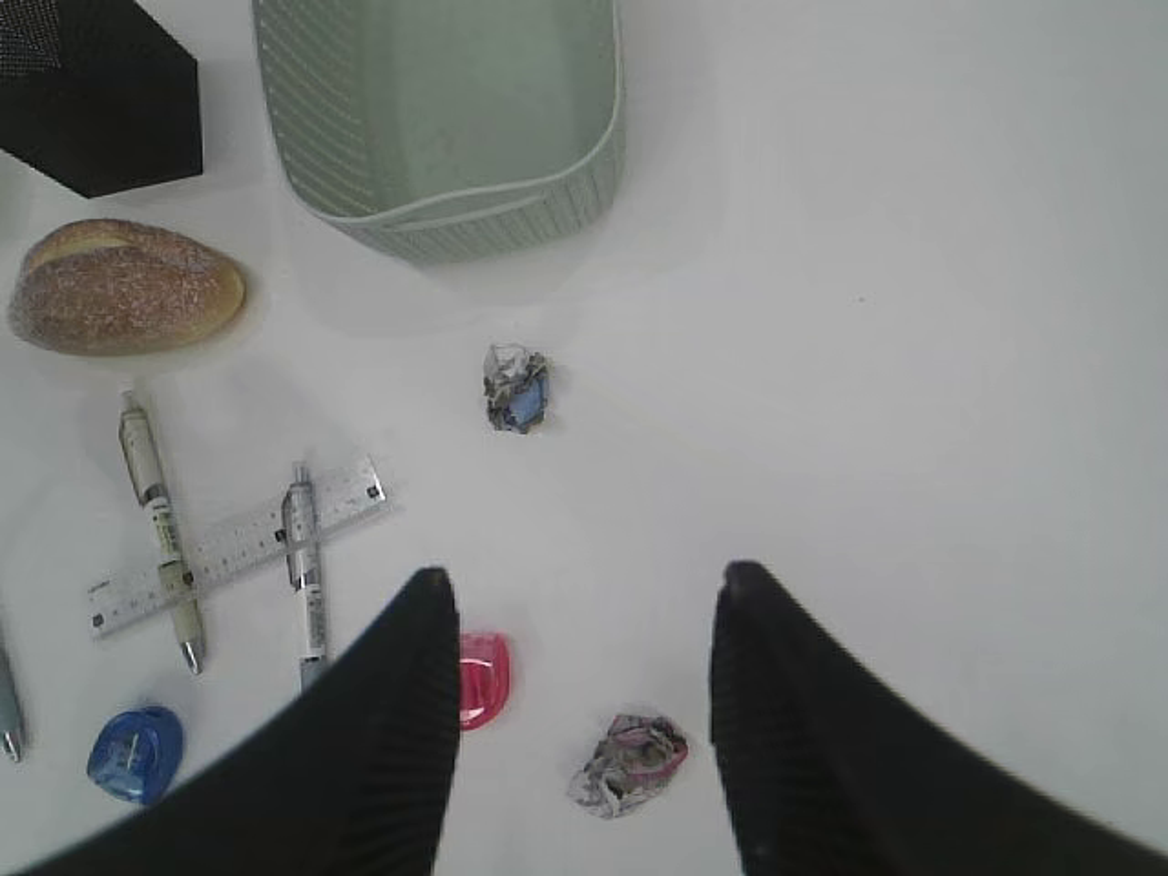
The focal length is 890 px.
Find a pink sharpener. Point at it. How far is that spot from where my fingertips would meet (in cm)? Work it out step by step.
Where the fingertips would meet: at (578, 590), depth ≈ 12.1 cm
Pink sharpener: at (482, 677), depth ≈ 40.2 cm
Forward = object depth - fingertip depth = 40.2 - 12.1 = 28.1 cm
Right of the fingertips ≈ -4.6 cm
Down from the fingertips ≈ 9.8 cm
Straight-line distance = √(forward² + right² + down²) = √(28.1² + (-4.6)² + 9.8²) = 30.1 cm
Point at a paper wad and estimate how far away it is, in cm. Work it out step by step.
Position in the image: (626, 761)
Edges: (598, 814), (664, 718)
Apparent size = √((664 - 598)² + (814 - 718)²) = 116 px
True size ≈ 5.0 cm
Depth = focal length × true size / apparent size = 890 × 5.0 / 116 = 38.4 cm
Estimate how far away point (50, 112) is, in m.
0.420
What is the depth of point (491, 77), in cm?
47.7
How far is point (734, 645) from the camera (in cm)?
10.5
